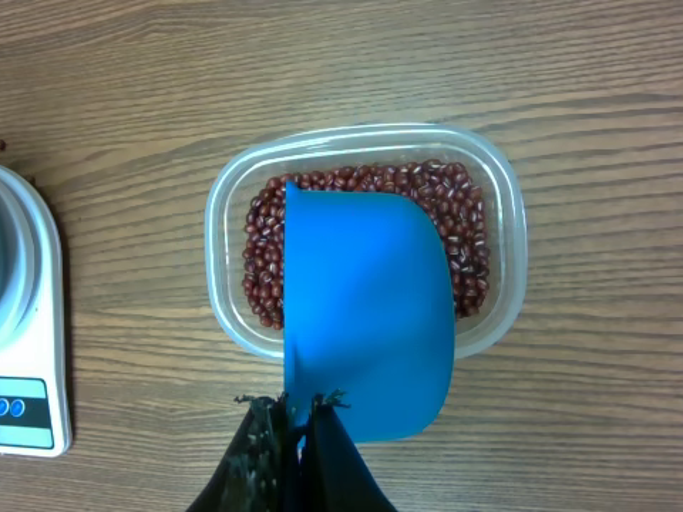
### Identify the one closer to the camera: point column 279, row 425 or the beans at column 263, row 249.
Point column 279, row 425 is closer to the camera.

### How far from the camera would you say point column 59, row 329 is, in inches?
About 12.6 inches from the camera.

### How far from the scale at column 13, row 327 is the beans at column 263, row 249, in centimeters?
About 19.8 centimeters apart.

